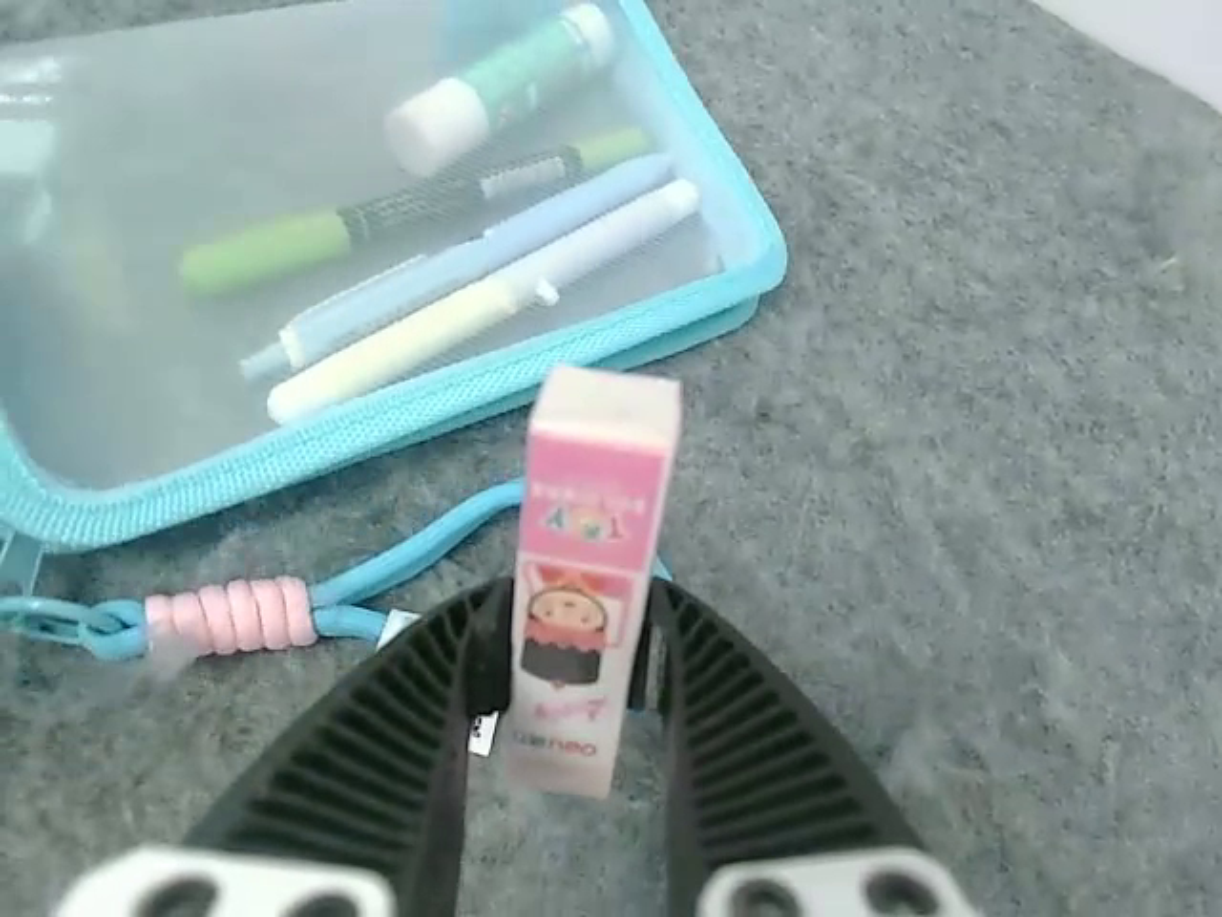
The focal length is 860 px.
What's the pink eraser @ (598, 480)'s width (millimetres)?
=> 17 mm
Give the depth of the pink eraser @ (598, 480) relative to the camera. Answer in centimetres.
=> 10.3 cm
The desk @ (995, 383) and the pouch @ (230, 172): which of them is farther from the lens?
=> the desk
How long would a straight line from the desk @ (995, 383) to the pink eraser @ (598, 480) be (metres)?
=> 0.214 m
